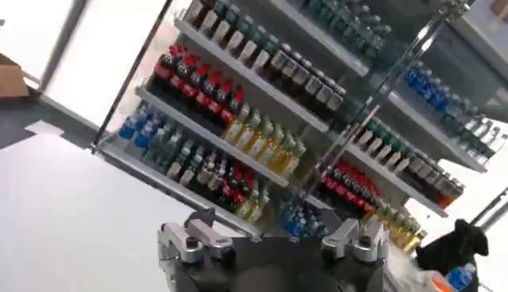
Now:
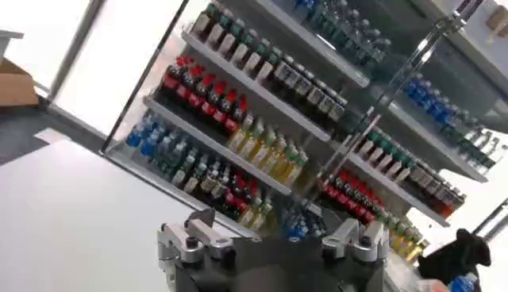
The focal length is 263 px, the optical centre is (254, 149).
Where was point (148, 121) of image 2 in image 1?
[141, 113]
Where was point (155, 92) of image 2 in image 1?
[148, 82]
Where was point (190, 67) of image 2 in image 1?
[183, 56]
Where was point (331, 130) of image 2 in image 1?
[329, 120]
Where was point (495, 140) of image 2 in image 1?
[496, 129]
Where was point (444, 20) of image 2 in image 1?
[447, 4]
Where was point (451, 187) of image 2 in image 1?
[450, 177]
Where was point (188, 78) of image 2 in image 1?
[182, 68]
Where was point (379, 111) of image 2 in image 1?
[378, 101]
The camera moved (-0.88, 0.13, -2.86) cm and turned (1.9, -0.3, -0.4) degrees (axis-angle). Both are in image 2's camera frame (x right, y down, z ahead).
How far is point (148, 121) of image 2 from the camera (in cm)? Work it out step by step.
In image 1: (141, 113)
Lens distortion: small
Corrected for the turn = (141, 113) rotated by (-1.9, 0.3, 0.4) degrees = (143, 121)
Disparity in x = 143 − 148 = -5 px, too small to triangulate
Depth ≈ 143.0 cm
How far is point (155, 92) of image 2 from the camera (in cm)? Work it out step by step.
In image 1: (148, 82)
Lens distortion: small
Corrected for the turn = (148, 82) rotated by (-1.9, 0.3, 0.4) degrees = (151, 91)
Disparity in x = 151 − 155 = -4 px, too small to triangulate
Depth ≈ 127.7 cm
